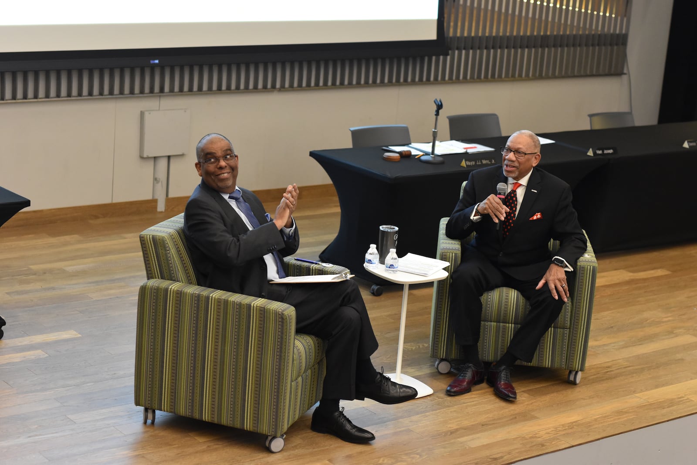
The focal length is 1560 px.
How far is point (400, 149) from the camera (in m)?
10.74
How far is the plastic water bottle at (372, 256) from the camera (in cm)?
749.3
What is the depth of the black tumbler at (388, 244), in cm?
747.3
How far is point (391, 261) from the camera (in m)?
7.42
